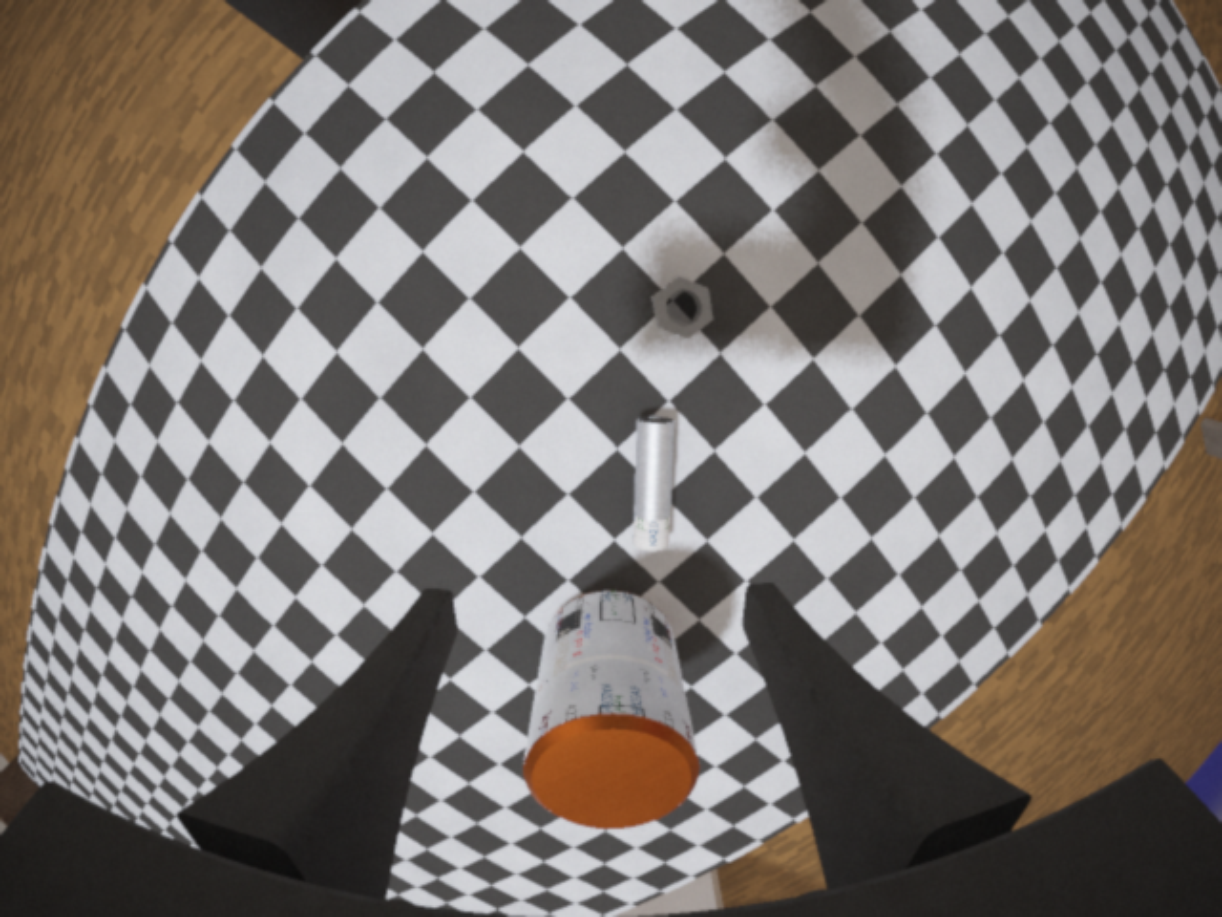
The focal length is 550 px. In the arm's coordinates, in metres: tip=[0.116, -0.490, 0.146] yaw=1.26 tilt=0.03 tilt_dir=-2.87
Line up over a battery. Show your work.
Battery: pixel (653, 482)
Going straight down, the gripper lands at: (602, 438)
Offset right in the picture ≈ 0.024 m
Offset up in the picture ≈ -0.017 m
Picture right, in the arm's axes = (cos(yaw), sin(yaw)) = (cos(1.26), sin(1.26)) = (0.306, 0.952)
Picture up, in the arm's axes = (-sin(yaw), cos(yaw)) = (-0.952, 0.306)
Move = offset right × picture right + offset up × picture up = 0.024 × (0.306, 0.952) + (-0.017) × (-0.952, 0.306) = (0.024, 0.018) m
Target = tip + move = (0.116, -0.490) + (0.024, 0.018) = (0.140, -0.472) m
Distance to move = √(0.024² + 0.018²) = 0.030 m
Lined up before the move (within 0.02 m)? 0.030 ≥ 0.02, so no
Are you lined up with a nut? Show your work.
Nut: pixel (701, 308)
Going straight down, the gripper lands at: (602, 438)
Offset right in the picture ≈ 0.047 m
Offset up in the picture ≈ 0.064 m
Picture right, in the arm's axes = (cos(yaw), sin(yaw)) = (cos(1.26), sin(1.26)) = (0.306, 0.952)
Picture up, in the arm's axes = (-sin(yaw), cos(yaw)) = (-0.952, 0.306)
Move = offset right × picture right + offset up × picture up = 0.047 × (0.306, 0.952) + 0.064 × (-0.952, 0.306) = (-0.047, 0.064) m
Target = tip + move = (0.116, -0.490) + (-0.047, 0.064) = (0.069, -0.426) m
Distance to move = √((-0.047)² + 0.064²) = 0.079 m
Lined up (within 0.02 m)? 0.079 ≥ 0.02, so no
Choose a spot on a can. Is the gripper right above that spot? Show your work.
Can: pixel (610, 715)
Going straight down, the gripper lands at: (602, 438)
Offset right in the picture ≈ 0.003 m
Offset up in the picture ≈ -0.083 m
Picture right, in the arm's axes = (cos(yaw), sin(yaw)) = (cos(1.26), sin(1.26)) = (0.306, 0.952)
Picture up, in the arm's axes = (-sin(yaw), cos(yaw)) = (-0.952, 0.306)
Move = offset right × picture right + offset up × picture up = 0.003 × (0.306, 0.952) + (-0.083) × (-0.952, 0.306) = (0.080, -0.023) m
Target = tip + move = (0.116, -0.490) + (0.080, -0.023) = (0.196, -0.513) m
Distance to move = √(0.080² + (-0.023)²) = 0.083 m
Lined up (within 0.02 m)? 0.083 ≥ 0.02, so no
